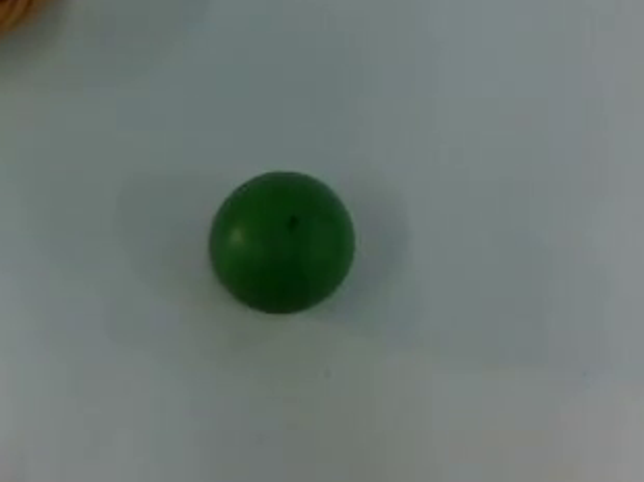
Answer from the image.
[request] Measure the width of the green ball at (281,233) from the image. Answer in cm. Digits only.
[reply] 4.4
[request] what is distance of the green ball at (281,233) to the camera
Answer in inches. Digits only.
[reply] 14.9
